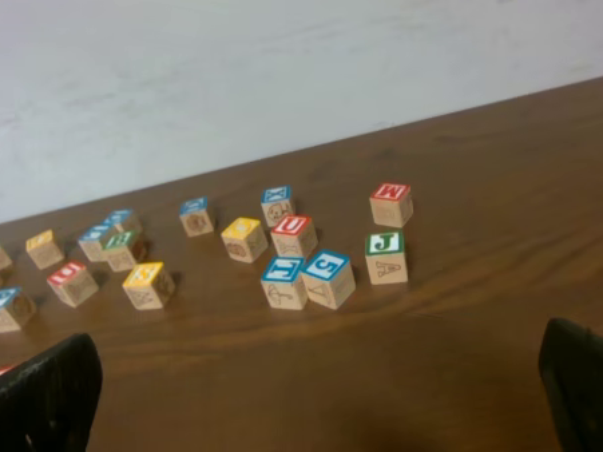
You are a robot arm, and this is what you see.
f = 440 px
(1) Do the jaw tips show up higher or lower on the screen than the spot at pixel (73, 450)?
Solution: higher
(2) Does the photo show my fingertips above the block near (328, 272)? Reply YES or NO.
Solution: NO
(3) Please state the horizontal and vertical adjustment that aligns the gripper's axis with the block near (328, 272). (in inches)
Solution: right 0.5 in, down 4.4 in
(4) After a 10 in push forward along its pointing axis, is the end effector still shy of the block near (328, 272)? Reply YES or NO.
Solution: NO
